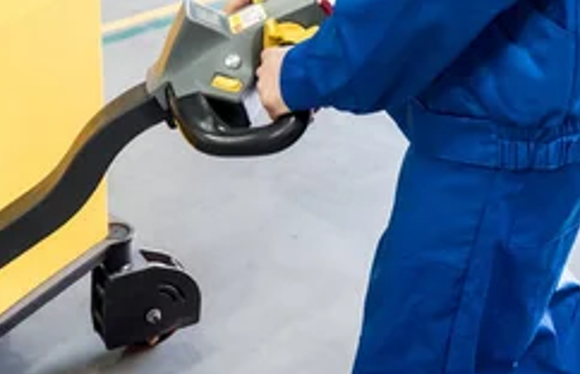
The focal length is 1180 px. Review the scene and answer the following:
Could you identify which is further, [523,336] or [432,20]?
[523,336]

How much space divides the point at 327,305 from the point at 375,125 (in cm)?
95

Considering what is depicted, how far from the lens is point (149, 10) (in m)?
4.14

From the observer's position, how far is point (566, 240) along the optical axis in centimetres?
162

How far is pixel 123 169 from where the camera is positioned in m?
3.14

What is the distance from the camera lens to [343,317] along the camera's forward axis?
102 inches

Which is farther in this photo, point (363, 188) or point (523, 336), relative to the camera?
point (363, 188)

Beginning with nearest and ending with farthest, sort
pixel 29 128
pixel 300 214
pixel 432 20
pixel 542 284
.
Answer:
pixel 432 20 → pixel 542 284 → pixel 29 128 → pixel 300 214

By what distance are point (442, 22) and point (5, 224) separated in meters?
0.73

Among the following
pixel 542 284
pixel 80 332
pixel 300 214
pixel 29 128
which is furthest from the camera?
pixel 300 214

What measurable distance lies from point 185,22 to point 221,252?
1373mm

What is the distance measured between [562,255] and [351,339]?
3.11ft

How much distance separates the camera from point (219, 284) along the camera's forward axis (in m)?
2.67

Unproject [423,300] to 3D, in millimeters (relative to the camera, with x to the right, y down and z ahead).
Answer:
(168, 144, 1564)

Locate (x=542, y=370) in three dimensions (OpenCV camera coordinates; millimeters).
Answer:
(372, 270, 1844)

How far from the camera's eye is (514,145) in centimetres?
146

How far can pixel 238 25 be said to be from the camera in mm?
1475

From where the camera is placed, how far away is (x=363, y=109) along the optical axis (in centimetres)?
142

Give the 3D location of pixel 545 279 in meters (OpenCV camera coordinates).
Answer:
(0.33, 0.12, 1.61)

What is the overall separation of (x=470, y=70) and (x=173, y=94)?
370 millimetres

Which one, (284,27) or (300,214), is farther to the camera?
(300,214)

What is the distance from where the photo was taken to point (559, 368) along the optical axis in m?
1.85

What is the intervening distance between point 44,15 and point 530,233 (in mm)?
946
